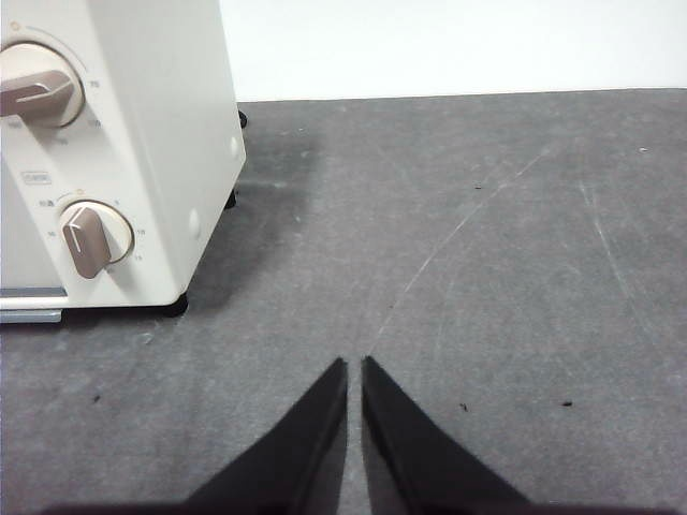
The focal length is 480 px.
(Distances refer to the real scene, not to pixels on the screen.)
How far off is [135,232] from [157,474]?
0.119 metres

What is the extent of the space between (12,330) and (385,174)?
331 millimetres

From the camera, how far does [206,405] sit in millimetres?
256

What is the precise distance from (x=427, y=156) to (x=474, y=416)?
12.98 inches

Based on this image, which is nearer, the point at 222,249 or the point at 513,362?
the point at 513,362

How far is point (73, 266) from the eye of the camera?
0.265 m

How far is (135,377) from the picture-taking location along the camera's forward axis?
273mm

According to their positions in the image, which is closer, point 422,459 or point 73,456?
point 422,459

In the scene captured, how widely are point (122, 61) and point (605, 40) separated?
64.4 cm

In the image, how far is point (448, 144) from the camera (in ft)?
1.775

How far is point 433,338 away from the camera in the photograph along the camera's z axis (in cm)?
29.1

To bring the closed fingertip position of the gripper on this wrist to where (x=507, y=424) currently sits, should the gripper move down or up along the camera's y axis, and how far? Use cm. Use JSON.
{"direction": "down", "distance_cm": 5.4}

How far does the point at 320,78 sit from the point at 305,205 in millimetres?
314

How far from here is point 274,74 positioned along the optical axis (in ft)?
2.203

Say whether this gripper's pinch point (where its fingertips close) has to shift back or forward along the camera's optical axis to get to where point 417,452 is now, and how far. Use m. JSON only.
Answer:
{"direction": "back", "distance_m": 0.047}

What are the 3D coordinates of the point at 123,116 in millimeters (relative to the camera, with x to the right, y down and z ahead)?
(-102, -63, 218)

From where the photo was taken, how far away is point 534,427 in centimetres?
23.9

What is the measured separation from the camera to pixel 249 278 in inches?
13.67

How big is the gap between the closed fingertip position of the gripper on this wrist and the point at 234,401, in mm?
156

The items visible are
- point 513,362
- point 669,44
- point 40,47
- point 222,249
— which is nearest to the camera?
point 40,47

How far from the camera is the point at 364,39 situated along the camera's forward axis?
64.6 cm

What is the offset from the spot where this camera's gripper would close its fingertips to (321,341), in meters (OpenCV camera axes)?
(-0.019, 0.022, 0.169)

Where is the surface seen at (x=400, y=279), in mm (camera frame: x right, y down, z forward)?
(35, 17, 341)

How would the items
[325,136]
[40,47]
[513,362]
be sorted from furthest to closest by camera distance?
[325,136] → [513,362] → [40,47]

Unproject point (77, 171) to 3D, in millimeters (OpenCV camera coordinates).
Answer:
(-130, -40, 231)

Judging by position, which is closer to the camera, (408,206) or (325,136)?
(408,206)

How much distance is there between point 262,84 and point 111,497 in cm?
57.9
